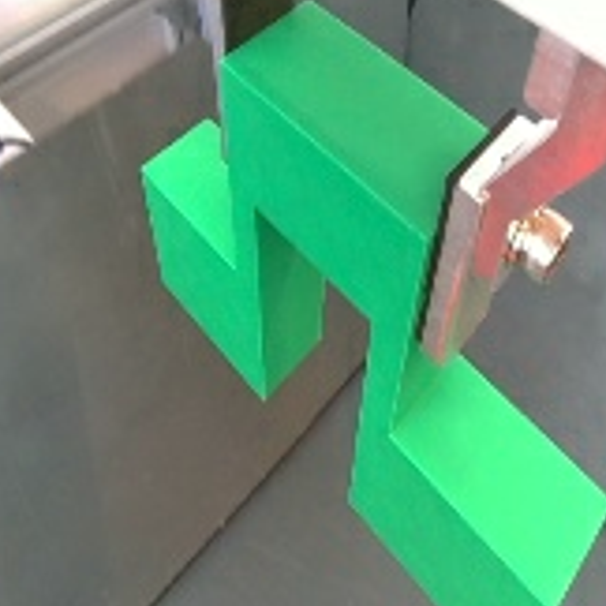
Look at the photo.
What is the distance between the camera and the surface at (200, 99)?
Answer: Approximately 14.6 in.
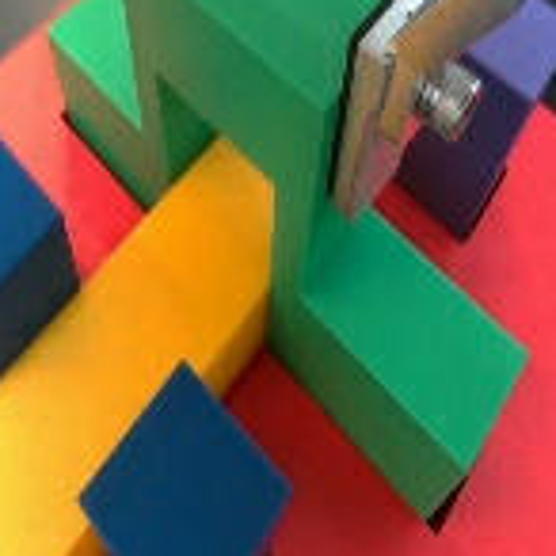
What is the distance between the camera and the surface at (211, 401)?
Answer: Approximately 4.9 in.
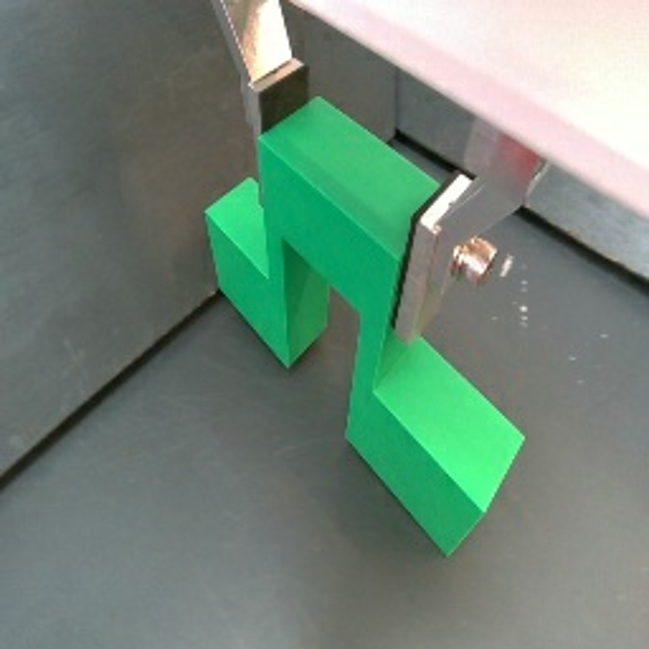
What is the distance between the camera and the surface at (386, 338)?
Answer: Approximately 5.9 in.
